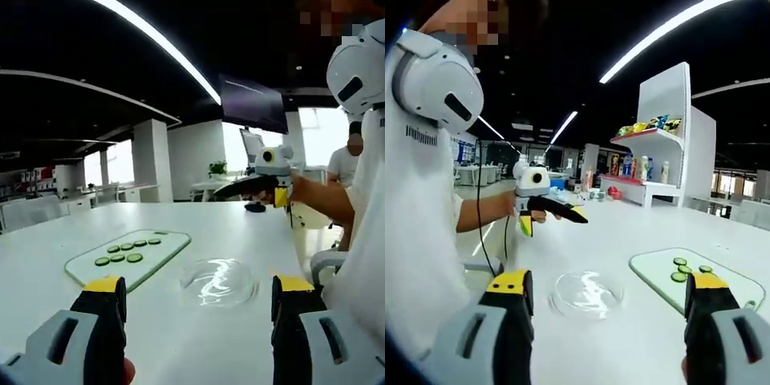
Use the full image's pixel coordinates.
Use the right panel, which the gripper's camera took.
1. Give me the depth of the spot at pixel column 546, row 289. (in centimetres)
23.7 centimetres.
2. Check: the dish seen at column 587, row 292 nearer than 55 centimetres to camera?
Yes.
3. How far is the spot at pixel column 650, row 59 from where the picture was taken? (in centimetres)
194.1 centimetres.
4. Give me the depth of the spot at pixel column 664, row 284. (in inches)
9.3 inches.
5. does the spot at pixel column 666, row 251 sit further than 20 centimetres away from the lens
Yes.
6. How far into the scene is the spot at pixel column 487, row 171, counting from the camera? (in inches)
234.2 inches.
